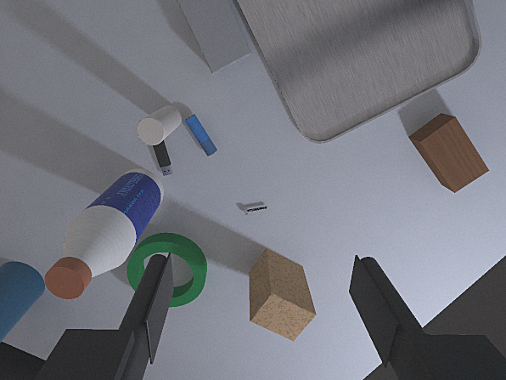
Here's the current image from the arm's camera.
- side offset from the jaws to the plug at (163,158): left by 10cm
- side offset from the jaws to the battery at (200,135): left by 5cm
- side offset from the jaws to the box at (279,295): right by 4cm
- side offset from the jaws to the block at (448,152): right by 23cm
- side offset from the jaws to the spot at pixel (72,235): left by 15cm
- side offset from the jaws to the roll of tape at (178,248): left by 9cm
